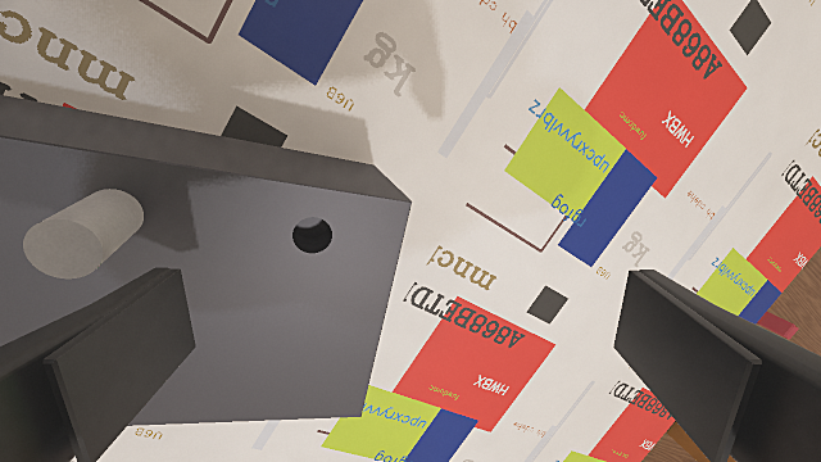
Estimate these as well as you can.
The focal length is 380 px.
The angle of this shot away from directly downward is 26°.
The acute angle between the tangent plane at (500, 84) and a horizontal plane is 0°.
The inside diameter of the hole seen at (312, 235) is 1.4 cm.
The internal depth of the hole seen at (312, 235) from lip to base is 1.6 cm.
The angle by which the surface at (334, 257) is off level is 0°.
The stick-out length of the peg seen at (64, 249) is 2.9 cm.
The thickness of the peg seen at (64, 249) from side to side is 1.5 cm.
